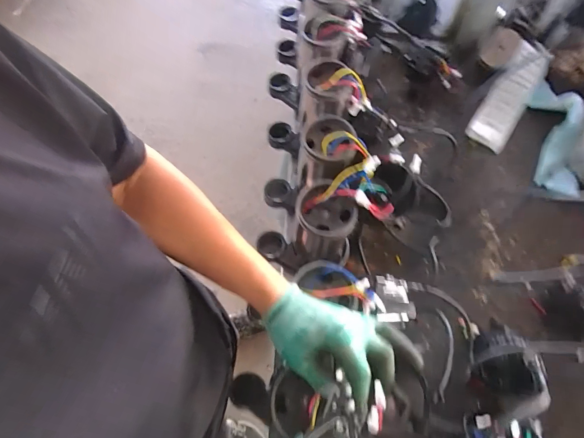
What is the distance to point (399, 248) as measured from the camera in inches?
25.73

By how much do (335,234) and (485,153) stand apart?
0.490 meters

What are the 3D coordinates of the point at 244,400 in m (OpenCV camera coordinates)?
(-0.074, 0.285, 0.532)

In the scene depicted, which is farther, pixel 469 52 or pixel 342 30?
pixel 469 52

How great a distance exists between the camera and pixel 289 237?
69.4 centimetres

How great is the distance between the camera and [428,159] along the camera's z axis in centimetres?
72.6

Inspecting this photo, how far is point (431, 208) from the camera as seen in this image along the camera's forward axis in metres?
0.695

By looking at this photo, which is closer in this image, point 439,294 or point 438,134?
point 439,294

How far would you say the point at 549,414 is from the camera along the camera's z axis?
0.612 metres

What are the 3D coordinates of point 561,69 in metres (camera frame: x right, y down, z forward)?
(0.641, -0.357, 0.808)

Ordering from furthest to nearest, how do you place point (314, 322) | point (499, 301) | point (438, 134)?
point (438, 134), point (499, 301), point (314, 322)

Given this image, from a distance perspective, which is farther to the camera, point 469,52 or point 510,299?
point 469,52

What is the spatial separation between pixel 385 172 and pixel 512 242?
1.162 ft

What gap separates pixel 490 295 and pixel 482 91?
454mm

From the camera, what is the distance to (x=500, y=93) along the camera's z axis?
82.2 cm

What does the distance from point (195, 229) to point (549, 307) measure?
65.7 centimetres

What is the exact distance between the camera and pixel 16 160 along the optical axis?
0.214 meters

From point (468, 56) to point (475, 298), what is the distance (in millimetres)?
544

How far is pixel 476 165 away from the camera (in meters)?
0.747

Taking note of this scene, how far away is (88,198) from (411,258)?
56.2 cm

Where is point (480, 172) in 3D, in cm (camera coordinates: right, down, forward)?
(41.5, -10.2, 74.6)

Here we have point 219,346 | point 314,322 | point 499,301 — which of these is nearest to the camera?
point 314,322

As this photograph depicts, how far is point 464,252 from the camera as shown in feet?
2.152
